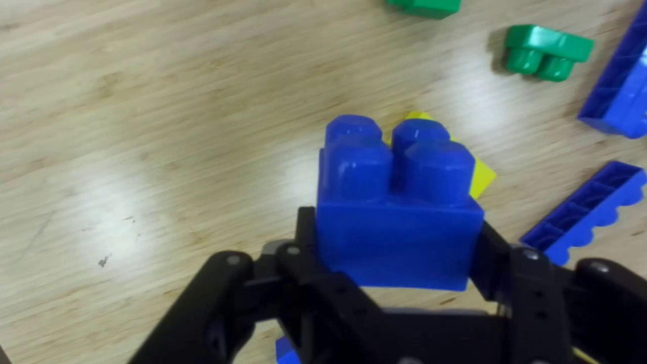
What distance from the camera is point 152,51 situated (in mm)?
312

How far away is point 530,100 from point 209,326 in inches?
14.71

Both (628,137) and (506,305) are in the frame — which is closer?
(506,305)

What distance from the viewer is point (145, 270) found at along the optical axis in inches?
14.08

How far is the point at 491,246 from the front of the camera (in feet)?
0.439

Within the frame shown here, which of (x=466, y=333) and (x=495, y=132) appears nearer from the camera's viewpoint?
(x=466, y=333)

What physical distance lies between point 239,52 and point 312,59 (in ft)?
0.208

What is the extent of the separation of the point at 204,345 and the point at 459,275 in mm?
104

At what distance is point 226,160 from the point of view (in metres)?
0.341

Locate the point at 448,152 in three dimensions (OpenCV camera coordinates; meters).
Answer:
(0.047, -0.012, 0.140)

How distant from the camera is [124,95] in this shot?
1.044ft

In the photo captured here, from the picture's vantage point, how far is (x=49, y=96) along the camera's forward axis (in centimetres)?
31.2

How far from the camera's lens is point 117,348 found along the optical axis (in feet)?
1.225

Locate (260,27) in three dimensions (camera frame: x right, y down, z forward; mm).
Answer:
(-54, -133, 315)

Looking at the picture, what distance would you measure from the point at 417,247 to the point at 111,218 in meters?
0.306

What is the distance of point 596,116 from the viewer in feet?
1.161

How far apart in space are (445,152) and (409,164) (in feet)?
0.046

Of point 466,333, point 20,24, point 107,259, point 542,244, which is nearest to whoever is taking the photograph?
point 466,333

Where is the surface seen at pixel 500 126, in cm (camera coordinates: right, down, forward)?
(17.3, -5.6, 36.3)

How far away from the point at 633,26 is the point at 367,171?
1.222 ft

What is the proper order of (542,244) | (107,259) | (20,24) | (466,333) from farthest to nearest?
(542,244) > (107,259) > (20,24) > (466,333)

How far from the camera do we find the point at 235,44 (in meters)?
0.317

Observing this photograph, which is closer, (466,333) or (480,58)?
(466,333)
